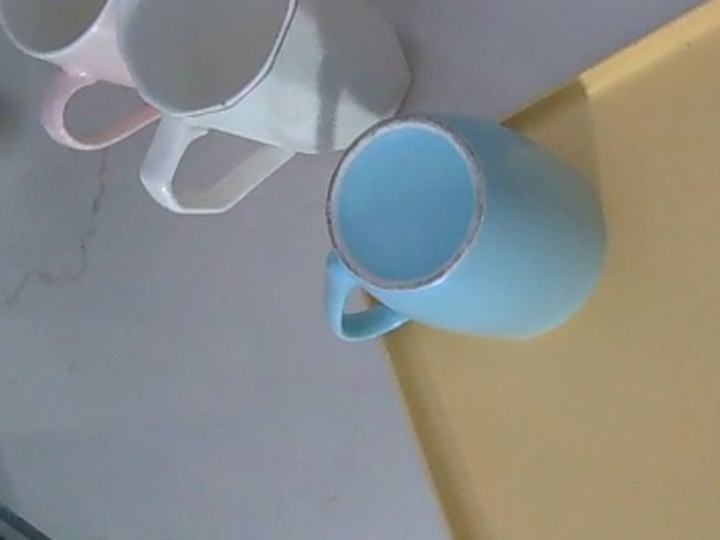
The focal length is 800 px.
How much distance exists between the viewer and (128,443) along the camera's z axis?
1.487 ft

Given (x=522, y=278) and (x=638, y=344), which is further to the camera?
(x=638, y=344)

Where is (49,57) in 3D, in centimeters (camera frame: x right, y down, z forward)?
(-13.3, -9.1, 36.0)

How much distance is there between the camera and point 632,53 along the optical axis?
318mm

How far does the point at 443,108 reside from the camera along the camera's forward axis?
1.216ft

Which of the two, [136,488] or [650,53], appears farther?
[136,488]

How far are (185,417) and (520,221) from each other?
248 mm

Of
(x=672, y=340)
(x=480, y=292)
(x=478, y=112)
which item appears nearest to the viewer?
(x=480, y=292)

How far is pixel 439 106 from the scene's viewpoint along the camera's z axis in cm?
37.2

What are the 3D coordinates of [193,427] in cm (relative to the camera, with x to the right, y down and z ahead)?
(-8.8, 8.5, 43.0)

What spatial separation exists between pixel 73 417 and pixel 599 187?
1.081 feet

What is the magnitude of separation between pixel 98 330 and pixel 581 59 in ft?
1.008

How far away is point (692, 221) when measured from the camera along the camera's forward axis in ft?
1.004

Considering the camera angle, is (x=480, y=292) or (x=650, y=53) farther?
(x=650, y=53)

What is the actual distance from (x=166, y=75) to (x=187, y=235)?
0.141m

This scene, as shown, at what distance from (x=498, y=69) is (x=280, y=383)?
0.185 meters

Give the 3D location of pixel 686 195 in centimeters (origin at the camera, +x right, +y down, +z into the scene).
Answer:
(13.0, -3.0, 30.8)

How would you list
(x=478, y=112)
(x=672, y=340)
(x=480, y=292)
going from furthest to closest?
(x=478, y=112), (x=672, y=340), (x=480, y=292)

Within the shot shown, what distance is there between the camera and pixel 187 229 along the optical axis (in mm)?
445

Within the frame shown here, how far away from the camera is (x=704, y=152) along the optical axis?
1.004ft

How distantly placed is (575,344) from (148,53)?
8.13 inches

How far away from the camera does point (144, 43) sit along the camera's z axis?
1.057 feet

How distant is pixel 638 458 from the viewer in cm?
30.7
